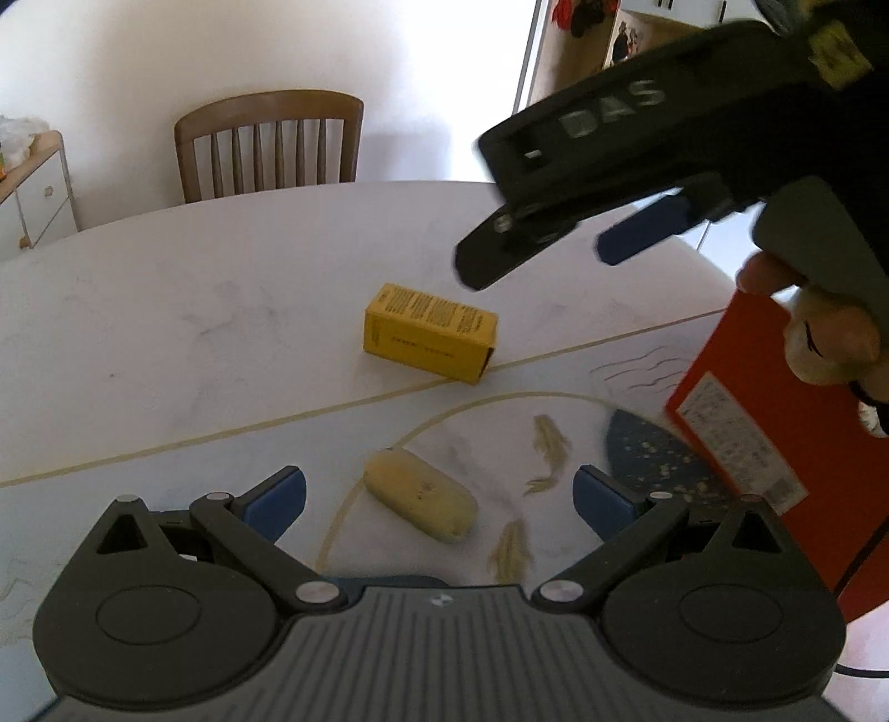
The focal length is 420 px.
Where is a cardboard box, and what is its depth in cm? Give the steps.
Location: (418, 329)
Endpoints: (365, 314), (493, 351)
Size in pixels = √((493 − 365)² + (351 − 314)²) = 133 px
Real size ≈ 7.1 cm
Depth = focal length × real size / size in pixels = 420 × 7.1 / 133 = 22.4 cm
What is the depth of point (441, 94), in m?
0.979
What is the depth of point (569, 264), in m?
0.358
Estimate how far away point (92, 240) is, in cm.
28.9
